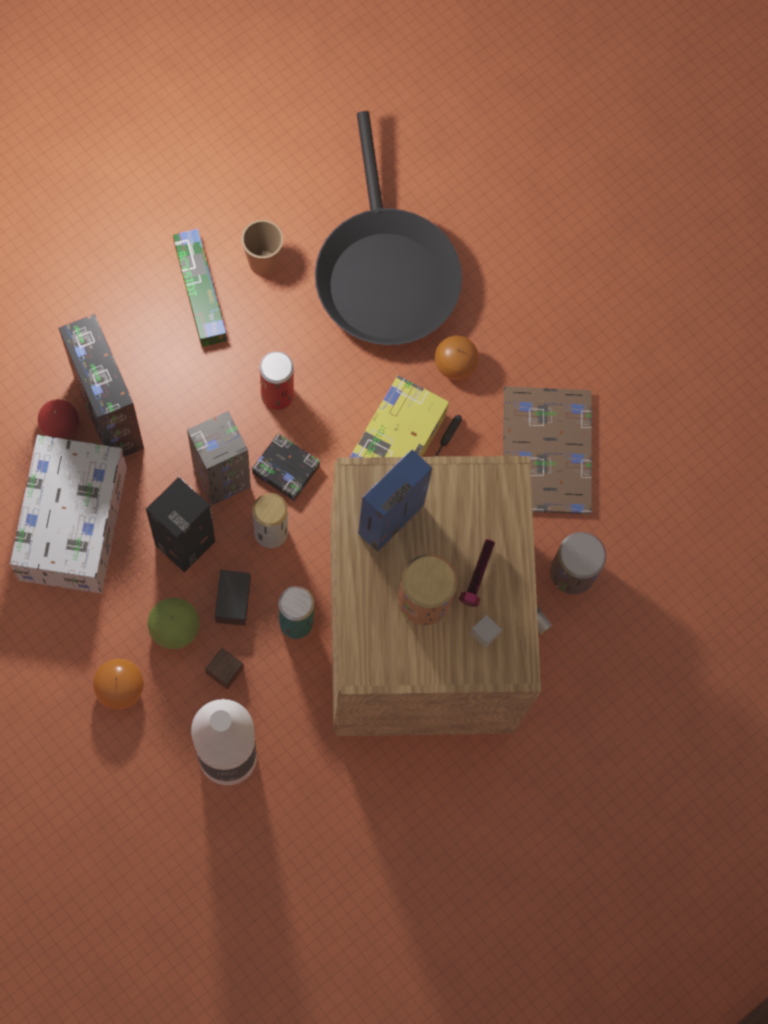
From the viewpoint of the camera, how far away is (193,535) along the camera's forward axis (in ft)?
9.477

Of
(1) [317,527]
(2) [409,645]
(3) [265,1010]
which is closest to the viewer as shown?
(2) [409,645]

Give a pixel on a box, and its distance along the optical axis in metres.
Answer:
(232, 597), 2.964 metres

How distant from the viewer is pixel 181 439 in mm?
3077

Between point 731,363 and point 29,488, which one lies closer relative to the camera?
point 29,488

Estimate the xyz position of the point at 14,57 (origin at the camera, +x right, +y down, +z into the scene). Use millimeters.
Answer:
(-625, -768, 3253)

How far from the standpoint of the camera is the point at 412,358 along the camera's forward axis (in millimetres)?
3134

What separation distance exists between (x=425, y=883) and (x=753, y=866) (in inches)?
19.72

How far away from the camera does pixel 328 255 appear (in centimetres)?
314.9

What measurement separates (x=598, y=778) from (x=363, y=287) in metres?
0.883

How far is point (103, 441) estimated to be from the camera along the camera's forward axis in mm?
2971

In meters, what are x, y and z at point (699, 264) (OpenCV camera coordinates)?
(0.525, -0.412, 3.204)

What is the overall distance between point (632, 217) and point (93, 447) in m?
0.984

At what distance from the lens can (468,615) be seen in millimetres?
2666

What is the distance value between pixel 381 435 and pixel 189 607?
0.406 metres

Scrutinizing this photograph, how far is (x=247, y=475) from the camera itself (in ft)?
9.813

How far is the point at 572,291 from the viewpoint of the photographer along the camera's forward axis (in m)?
3.180

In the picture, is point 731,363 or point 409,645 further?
point 731,363
